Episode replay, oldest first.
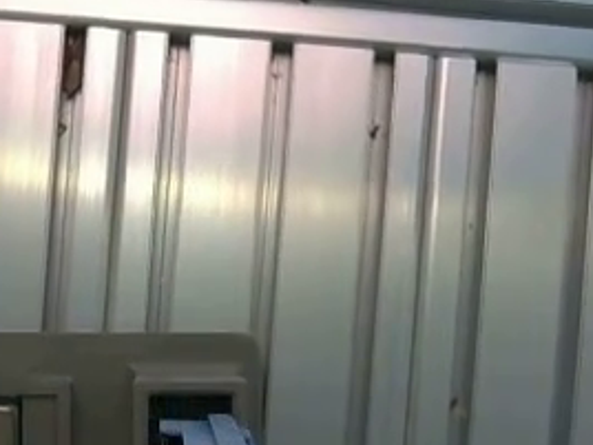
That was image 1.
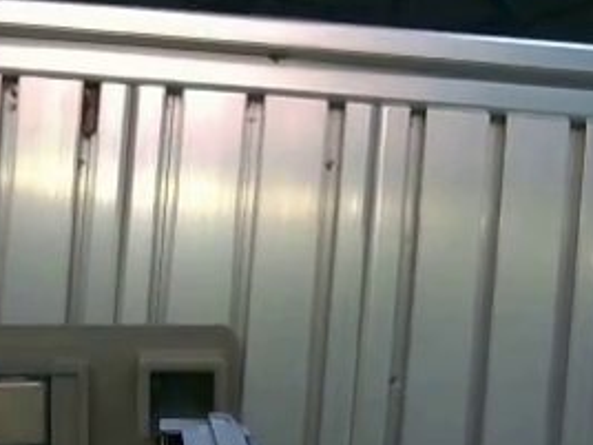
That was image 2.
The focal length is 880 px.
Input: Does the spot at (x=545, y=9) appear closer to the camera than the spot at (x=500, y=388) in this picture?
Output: No
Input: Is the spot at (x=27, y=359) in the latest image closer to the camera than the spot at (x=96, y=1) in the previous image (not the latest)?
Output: No
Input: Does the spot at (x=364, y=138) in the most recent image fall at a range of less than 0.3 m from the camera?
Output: No
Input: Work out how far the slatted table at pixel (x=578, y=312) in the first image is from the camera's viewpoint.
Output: 0.359 m
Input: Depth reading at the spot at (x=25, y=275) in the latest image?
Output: 0.411 m
